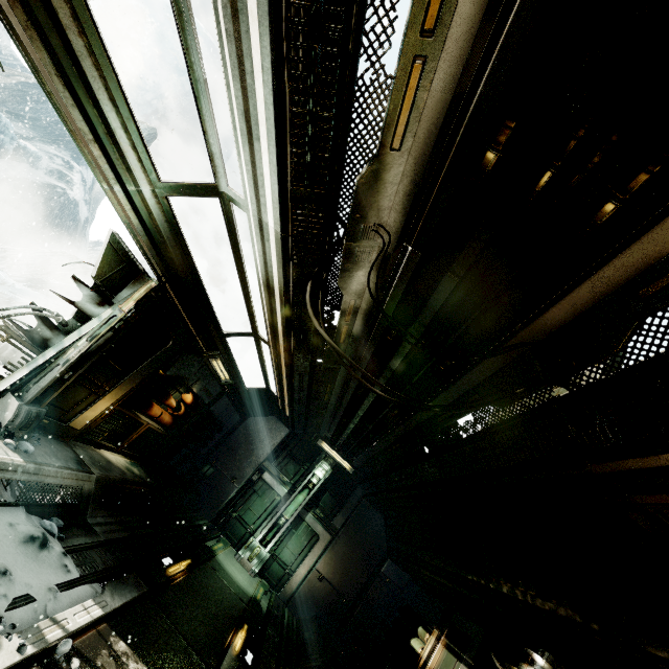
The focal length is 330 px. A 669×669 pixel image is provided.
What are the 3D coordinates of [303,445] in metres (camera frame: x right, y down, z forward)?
(-1.19, 4.30, 12.92)

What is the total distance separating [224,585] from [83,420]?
16.7 ft

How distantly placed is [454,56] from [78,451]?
740cm

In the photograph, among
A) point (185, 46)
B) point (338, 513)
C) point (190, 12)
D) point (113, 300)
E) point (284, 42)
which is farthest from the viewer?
point (338, 513)

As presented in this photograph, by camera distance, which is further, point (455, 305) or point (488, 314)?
point (455, 305)

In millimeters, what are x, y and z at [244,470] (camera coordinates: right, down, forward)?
(-3318, 5005, 12273)

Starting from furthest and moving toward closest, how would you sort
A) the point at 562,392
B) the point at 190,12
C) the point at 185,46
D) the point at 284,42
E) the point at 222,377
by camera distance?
the point at 222,377 → the point at 562,392 → the point at 185,46 → the point at 190,12 → the point at 284,42

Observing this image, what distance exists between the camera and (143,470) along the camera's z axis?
26.5 feet

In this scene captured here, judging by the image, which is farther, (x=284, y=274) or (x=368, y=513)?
(x=368, y=513)

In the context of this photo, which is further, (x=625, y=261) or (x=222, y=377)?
(x=222, y=377)

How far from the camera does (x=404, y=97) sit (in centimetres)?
237

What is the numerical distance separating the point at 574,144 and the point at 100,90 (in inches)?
144

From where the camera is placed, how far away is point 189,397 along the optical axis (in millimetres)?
8461

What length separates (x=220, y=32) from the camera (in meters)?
2.36

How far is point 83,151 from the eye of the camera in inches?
130

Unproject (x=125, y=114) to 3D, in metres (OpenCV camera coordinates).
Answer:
(-1.89, -2.00, 3.04)

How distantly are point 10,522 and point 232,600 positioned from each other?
5502 mm

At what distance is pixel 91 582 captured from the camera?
4129 millimetres

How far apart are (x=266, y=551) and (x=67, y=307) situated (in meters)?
15.6

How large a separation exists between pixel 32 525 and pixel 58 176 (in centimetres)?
5771

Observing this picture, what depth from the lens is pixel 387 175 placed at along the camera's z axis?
292 cm

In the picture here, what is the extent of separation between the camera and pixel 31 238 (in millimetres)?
37938

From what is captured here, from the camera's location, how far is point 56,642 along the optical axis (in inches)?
121
